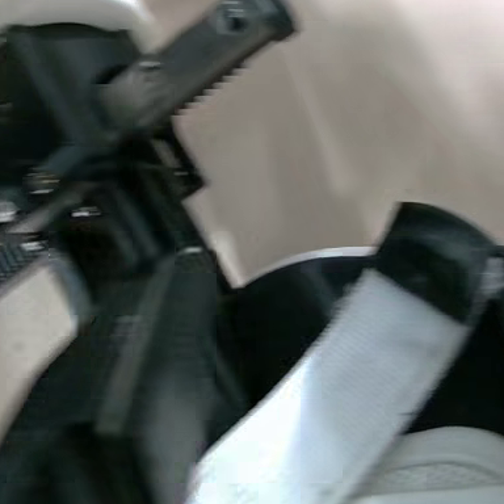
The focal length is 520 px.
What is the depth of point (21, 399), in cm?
6.1
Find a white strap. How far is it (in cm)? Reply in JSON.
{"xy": [307, 446], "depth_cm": 9.2}
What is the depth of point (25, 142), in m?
0.101
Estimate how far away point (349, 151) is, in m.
0.157
